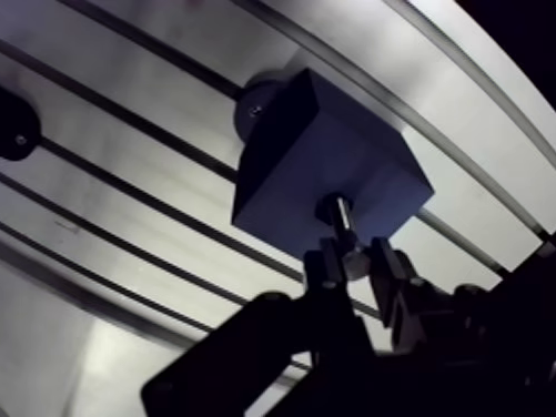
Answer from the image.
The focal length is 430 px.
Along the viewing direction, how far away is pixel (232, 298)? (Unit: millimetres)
350 mm.
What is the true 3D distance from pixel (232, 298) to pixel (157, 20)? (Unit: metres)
0.228 m.
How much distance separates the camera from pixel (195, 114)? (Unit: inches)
10.0 in.
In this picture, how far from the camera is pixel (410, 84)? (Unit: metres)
0.242 m.
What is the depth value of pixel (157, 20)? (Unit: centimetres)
21.8 cm.
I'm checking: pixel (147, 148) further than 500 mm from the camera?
No.
